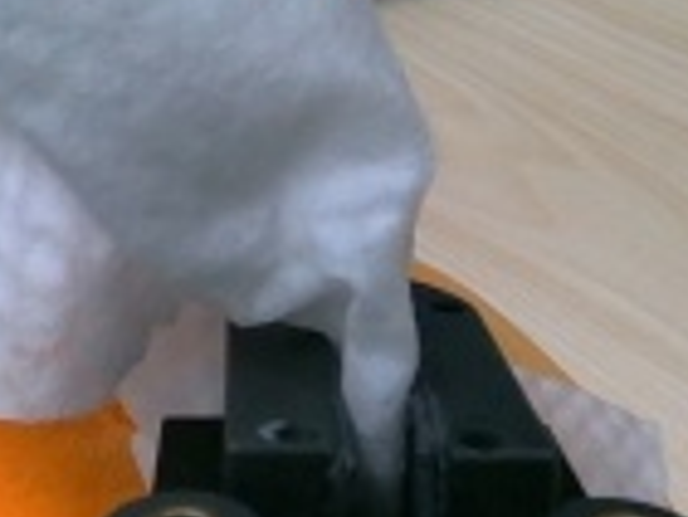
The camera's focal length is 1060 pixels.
Q1. Who's closer to the camera, the white wipe at (12, 65) or the spot at pixel (666, 387)?
A1. The white wipe at (12, 65)

Q2. Camera-to-spot at pixel (36, 65) range?
A2. 74 mm

Q3. what depth is the spot at pixel (163, 509) at
A3. 69 mm

Q4. depth of the spot at pixel (353, 280)
A4. 87 mm

Q5. Is it the spot at pixel (627, 12) or the spot at pixel (383, 124) that's closer to the camera?
A5. The spot at pixel (383, 124)

Q6. Length of the straight line joining the spot at pixel (383, 124) and the white wipe at (12, 65)?
A6. 29 mm

Q7. From the camera, how far is the spot at pixel (134, 217)?
A7. 83 mm

